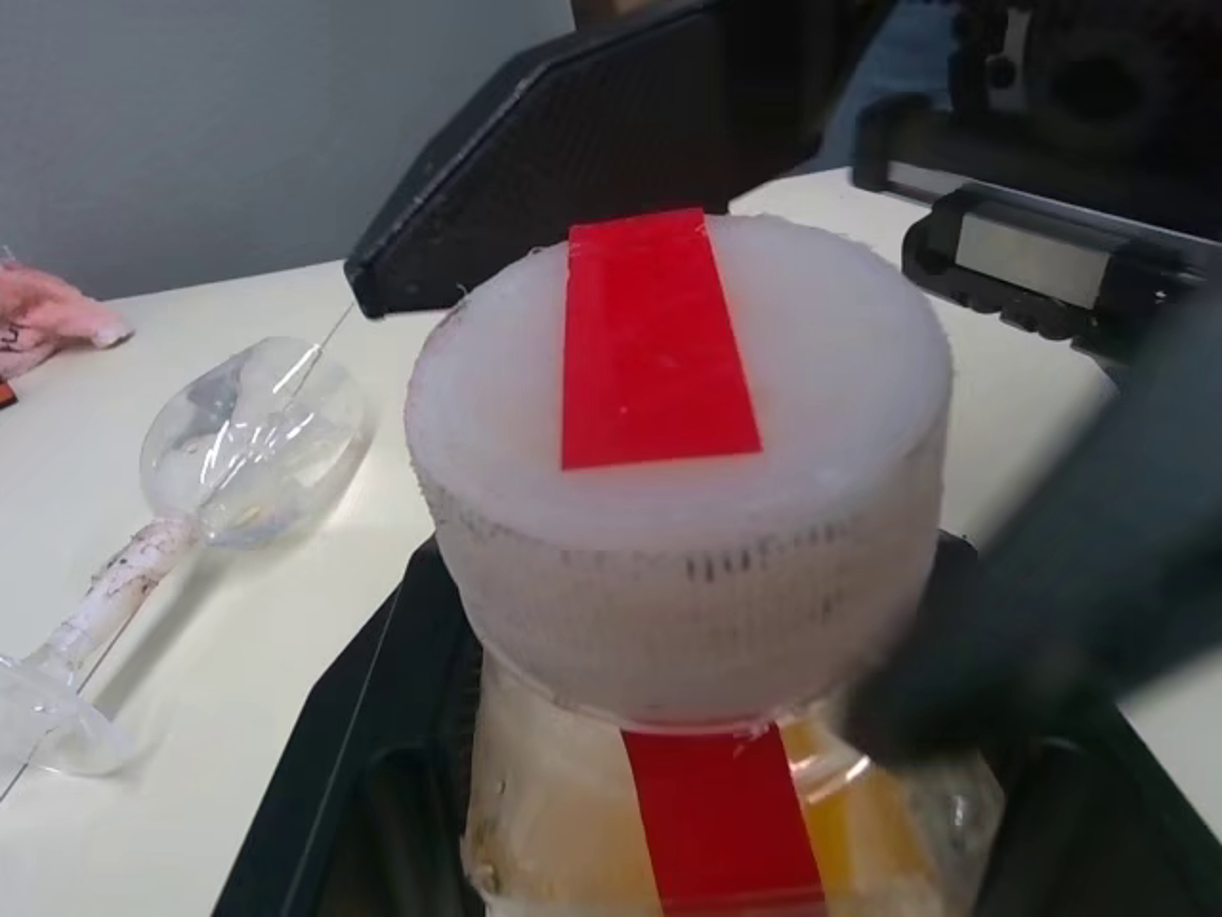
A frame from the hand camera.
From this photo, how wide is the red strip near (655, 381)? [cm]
around 1.3cm

